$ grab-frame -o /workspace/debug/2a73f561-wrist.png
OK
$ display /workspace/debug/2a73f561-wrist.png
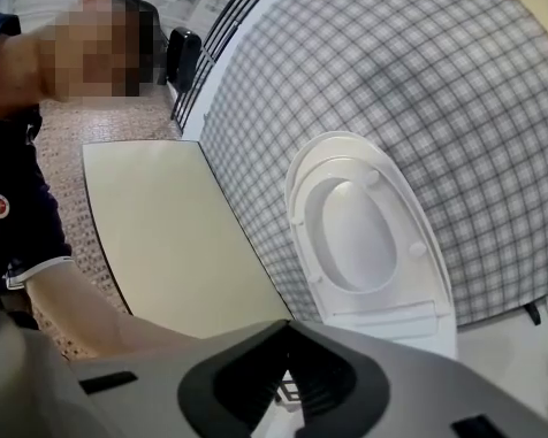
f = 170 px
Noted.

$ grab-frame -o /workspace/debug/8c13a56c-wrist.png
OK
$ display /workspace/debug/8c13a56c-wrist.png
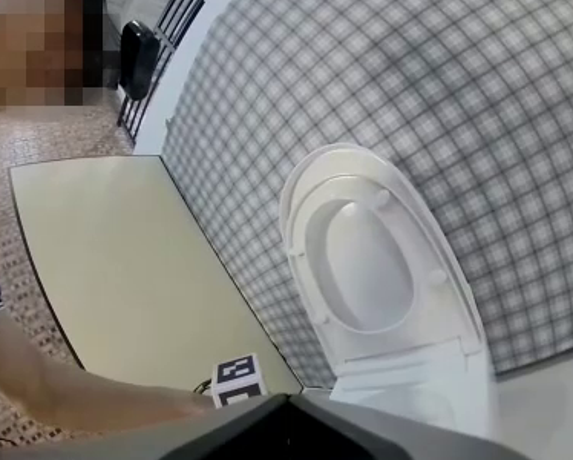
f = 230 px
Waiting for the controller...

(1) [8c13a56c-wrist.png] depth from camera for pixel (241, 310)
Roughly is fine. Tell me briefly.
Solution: 1.21 meters.
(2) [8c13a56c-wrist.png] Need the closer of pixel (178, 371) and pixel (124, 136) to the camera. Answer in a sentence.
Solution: I'd say pixel (178, 371).
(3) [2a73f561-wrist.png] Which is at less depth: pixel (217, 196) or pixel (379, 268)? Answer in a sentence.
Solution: Pixel (379, 268) is the nearer one.
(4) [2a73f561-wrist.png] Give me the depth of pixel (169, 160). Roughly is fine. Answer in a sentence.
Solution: Its depth is about 1.11 meters.
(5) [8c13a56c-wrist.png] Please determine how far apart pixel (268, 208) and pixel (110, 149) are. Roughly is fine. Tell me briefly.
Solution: Somewhere around 3.11 meters.
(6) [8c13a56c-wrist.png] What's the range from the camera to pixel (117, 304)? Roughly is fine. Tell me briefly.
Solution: Maybe 0.79 meters.
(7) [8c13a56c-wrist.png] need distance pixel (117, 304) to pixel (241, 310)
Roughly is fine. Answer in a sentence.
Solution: The distance is about 0.64 meters.
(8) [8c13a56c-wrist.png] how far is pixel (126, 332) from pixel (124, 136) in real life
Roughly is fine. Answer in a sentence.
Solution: I get 3.35 meters.
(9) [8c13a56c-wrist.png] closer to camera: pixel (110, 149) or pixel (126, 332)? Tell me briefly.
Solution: Pixel (126, 332).
